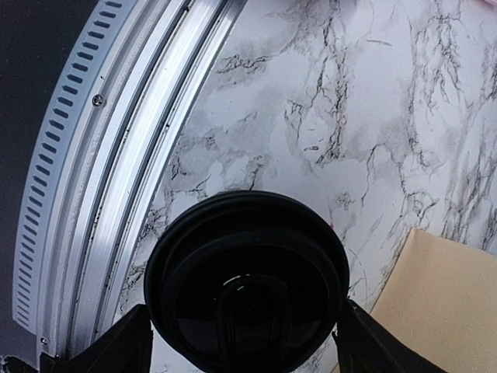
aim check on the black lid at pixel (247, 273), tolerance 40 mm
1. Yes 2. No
1. Yes
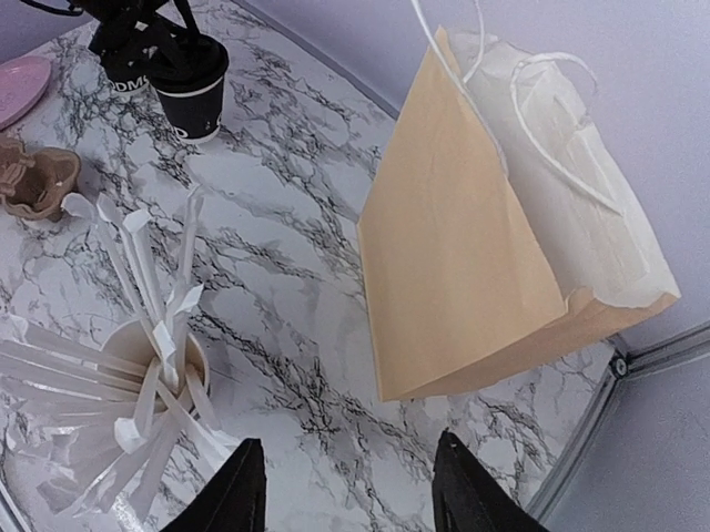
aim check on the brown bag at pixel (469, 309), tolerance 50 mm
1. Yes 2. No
2. No
